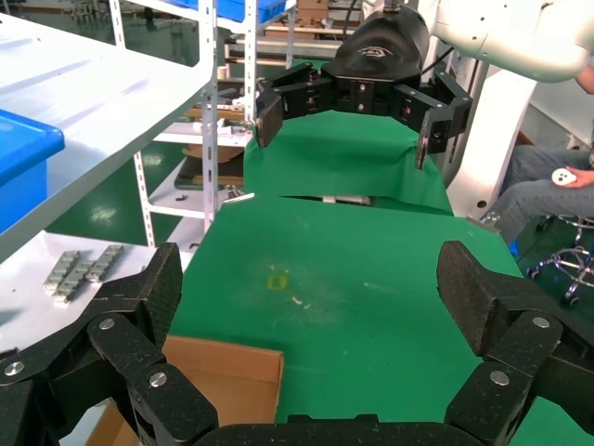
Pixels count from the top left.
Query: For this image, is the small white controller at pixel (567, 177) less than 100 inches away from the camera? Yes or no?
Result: Yes.
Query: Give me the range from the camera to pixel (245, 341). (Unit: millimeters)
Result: 585 millimeters.
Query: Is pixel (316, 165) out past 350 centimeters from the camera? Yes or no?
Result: No.
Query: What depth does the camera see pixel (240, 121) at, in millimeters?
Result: 1614 millimeters.
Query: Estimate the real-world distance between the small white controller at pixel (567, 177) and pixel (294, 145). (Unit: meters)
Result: 1.133 meters.
